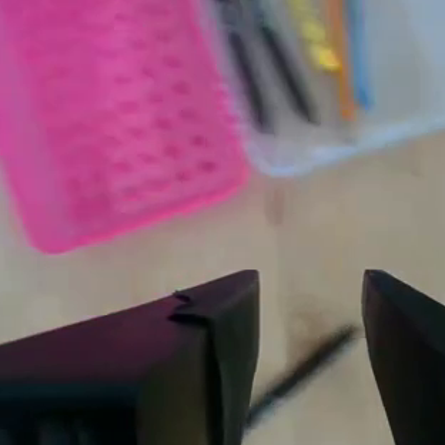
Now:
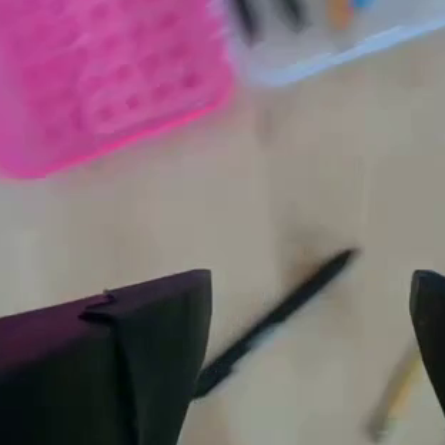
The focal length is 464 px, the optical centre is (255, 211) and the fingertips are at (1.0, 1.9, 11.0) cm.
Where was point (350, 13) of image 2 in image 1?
[354, 111]
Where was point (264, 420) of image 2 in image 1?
out of view
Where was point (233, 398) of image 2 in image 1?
out of view
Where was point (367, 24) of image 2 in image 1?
[370, 121]
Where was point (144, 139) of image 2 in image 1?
[165, 218]
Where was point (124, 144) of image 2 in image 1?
[148, 223]
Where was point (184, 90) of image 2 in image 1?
[203, 175]
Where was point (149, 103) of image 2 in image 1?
[170, 186]
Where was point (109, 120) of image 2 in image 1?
[133, 201]
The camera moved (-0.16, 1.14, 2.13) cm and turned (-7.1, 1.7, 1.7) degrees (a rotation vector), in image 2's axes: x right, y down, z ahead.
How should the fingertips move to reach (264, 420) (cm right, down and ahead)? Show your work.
Same point in image 1: out of view, so can't triangulate
Depth ≈ 28.6 cm
Right of the camera = (x − centre x) × depth ÷ focal length = (264 − 255) × 28.6 ÷ 464 = 0.6 cm
Down from the camera = (y − centre y) × depth ÷ focal length = (420 − 211) × 28.6 ÷ 464 = 12.9 cm
From the fingertips = (right, down, depth) − fingertips = (0.6, 12.9, 28.6) − (1.0, 1.9, 11.0) = (-0.4, 11.0, 17.6) cm
If I closed now, would that point be between the fingertips? no
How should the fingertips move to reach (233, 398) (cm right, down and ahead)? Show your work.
Same point in image 1: out of view, so can't triangulate
Depth ≈ 28.3 cm
Right of the camera = (x − centre x) × depth ÷ focal length = (233 − 255) × 28.3 ÷ 464 = -1.3 cm
Down from the camera = (y − centre y) × depth ÷ focal length = (398 − 211) × 28.3 ÷ 464 = 11.4 cm
From the fingertips = (right, down, depth) − fingertips = (-1.3, 11.4, 28.3) − (1.0, 1.9, 11.0) = (-2.3, 9.5, 17.3) cm
If I closed now, would that point be between the fingertips? no
